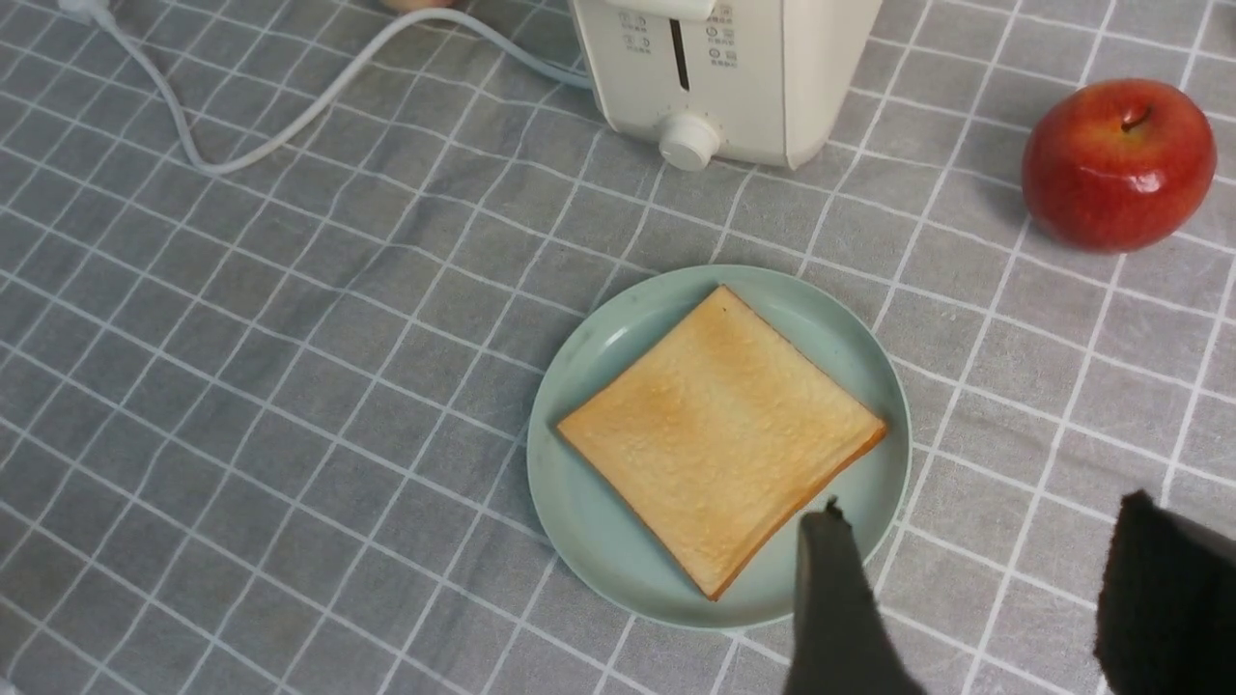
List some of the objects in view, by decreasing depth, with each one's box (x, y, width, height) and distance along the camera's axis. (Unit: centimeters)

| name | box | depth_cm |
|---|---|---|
| light green plate | [528, 265, 384, 364] | 43.2 |
| white toaster | [570, 0, 311, 171] | 41.6 |
| toasted bread slice | [557, 286, 329, 314] | 41.5 |
| red apple | [1022, 78, 195, 175] | 38.8 |

